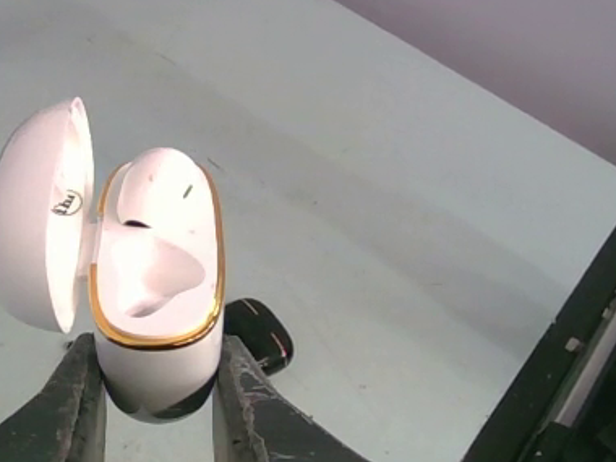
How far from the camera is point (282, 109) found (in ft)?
2.06

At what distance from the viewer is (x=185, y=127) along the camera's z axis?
22.56 inches

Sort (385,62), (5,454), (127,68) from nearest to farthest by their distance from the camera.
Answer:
1. (5,454)
2. (127,68)
3. (385,62)

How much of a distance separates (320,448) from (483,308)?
1.522 feet

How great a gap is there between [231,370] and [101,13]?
610 mm

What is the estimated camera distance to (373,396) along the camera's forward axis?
17.66 inches

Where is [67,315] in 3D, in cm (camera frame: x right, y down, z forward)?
(-3.9, 1.4, 10.7)

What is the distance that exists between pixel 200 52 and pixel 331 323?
312 millimetres

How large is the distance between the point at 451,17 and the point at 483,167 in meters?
0.22

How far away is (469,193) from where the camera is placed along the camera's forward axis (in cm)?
62.6

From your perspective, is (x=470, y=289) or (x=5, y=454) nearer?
(x=5, y=454)

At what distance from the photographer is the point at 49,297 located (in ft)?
0.33

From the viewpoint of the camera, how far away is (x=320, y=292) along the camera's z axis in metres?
0.49

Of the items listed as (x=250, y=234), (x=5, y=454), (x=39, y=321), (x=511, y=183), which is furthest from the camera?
(x=511, y=183)

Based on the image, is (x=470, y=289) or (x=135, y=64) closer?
(x=470, y=289)

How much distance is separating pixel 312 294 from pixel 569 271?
0.742ft

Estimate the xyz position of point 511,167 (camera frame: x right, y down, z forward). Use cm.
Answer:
(17.7, -5.5, 67.1)

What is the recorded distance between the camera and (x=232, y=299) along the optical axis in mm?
465

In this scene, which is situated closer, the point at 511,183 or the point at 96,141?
the point at 96,141

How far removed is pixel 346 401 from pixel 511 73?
48.0 cm

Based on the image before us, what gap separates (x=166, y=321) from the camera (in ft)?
0.36

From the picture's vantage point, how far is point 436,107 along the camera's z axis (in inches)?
27.72

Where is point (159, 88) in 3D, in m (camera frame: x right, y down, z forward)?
(-0.130, -0.124, 0.600)
